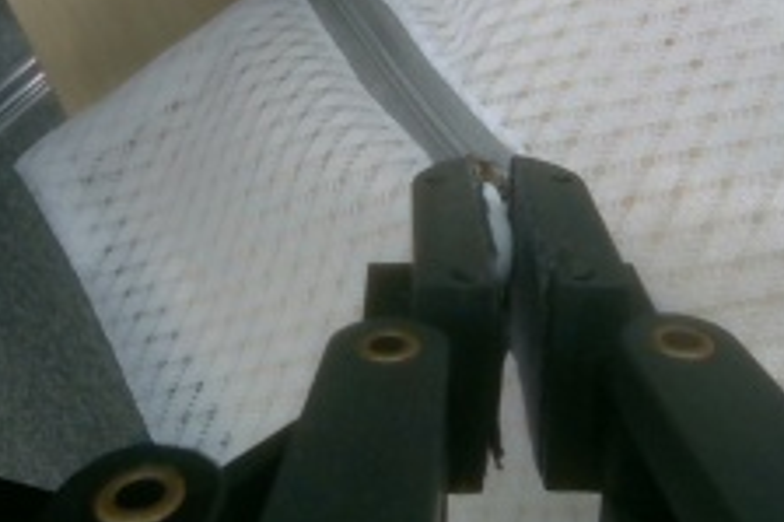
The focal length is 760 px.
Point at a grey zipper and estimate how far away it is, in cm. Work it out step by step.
Pixel: (390, 64)
Edge pixels: (368, 92), (418, 48)
Apparent span = √((418 - 368)² + (92 - 48)²) = 67 px
Real span ≈ 1.6 cm
Distance = focal length · real span / apparent span = 760 · 1.6 / 67 = 18.1 cm
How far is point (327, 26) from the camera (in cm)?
19.1
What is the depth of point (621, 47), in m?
0.166
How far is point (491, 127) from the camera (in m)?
0.167
